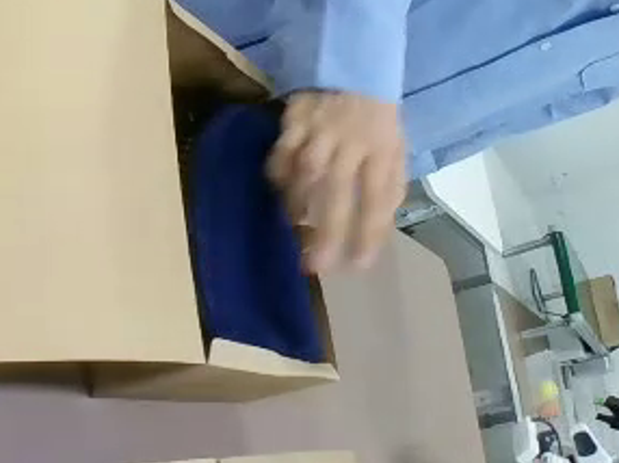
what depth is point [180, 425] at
Measured from the camera, point [180, 425] is 20.4 inches away.
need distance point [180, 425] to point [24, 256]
Taking depth into account, point [180, 425] and point [24, 256] are 8.3 inches apart.
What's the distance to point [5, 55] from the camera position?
Point [5, 55] has a depth from the camera of 14.8 inches.
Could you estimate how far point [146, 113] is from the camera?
Point [146, 113] is at a depth of 17.2 inches.
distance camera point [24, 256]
From the look of it, point [24, 256] is 13.8 inches from the camera.
